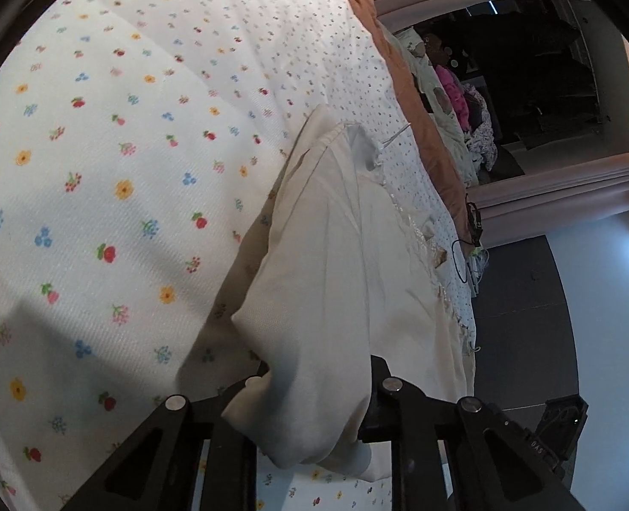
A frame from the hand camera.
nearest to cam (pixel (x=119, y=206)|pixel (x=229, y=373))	pixel (x=119, y=206)
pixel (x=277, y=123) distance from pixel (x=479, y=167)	208.7 cm
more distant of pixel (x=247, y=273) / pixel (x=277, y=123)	pixel (x=277, y=123)
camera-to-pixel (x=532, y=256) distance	159.1 cm
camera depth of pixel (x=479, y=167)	168.9 cm
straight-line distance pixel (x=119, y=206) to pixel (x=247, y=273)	7.0 cm
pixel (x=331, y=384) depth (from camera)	7.5 cm
